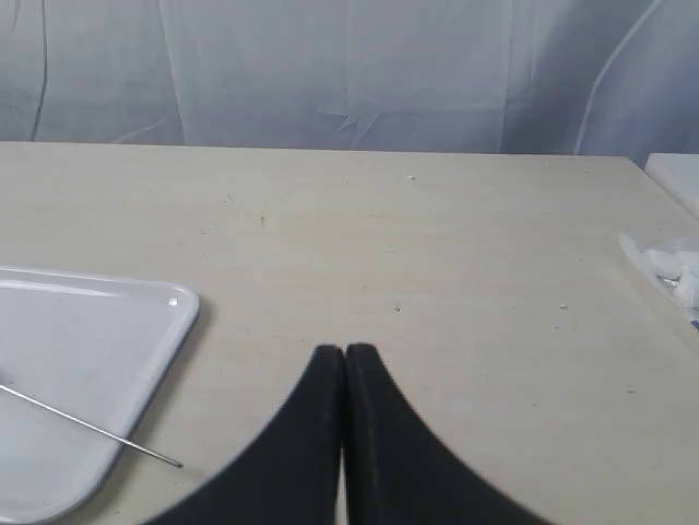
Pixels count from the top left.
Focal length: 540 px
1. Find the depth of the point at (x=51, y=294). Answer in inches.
It's roughly 17 in from the lens.
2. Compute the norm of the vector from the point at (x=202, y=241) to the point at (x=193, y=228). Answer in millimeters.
28 mm
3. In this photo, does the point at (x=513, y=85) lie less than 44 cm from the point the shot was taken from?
No
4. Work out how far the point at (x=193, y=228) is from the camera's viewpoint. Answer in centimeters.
It's 52 cm away.
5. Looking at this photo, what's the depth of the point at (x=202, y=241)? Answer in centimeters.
50 cm or so.
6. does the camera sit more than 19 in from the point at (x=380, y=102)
Yes
